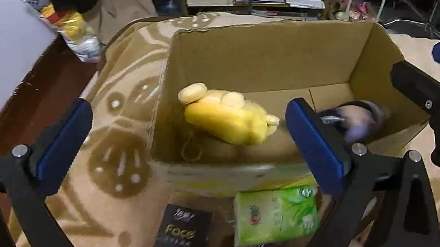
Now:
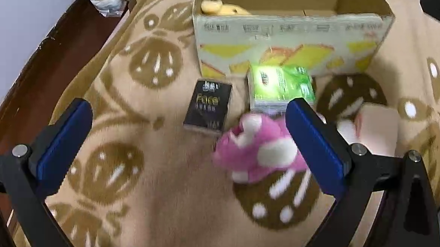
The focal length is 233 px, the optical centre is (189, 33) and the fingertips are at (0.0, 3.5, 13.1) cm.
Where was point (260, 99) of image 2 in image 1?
[248, 244]
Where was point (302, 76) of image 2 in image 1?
[306, 202]
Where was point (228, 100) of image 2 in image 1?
[207, 233]
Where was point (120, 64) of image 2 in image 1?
[78, 159]
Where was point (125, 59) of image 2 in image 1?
[83, 154]
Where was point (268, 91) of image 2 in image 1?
[258, 232]
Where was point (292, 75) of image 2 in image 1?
[293, 204]
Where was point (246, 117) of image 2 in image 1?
out of view
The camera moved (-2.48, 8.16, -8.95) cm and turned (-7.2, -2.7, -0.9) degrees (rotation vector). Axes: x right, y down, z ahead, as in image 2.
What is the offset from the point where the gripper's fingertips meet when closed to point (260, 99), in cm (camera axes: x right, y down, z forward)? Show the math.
In image 1: (248, 244)
Lens distortion: too large to triangulate
Estimated depth ≈ 23.1 cm
Right of the camera ≈ 7.6 cm
Down from the camera ≈ 7.0 cm
From the fingertips = (right, down, depth) - fingertips = (7.6, 7.0, 23.1) - (0.0, 3.5, 13.1) = (7.6, 3.5, 10.0) cm
If I closed now, would that point be between the fingertips? no
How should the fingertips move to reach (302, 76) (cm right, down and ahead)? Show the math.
In image 1: (306, 202)
Lens distortion: too large to triangulate
Estimated depth ≈ 24.9 cm
Right of the camera ≈ 13.4 cm
Down from the camera ≈ 5.1 cm
From the fingertips = (right, down, depth) - fingertips = (13.4, 5.1, 24.9) - (0.0, 3.5, 13.1) = (13.4, 1.6, 11.8) cm
If I closed now, would that point be between the fingertips? no
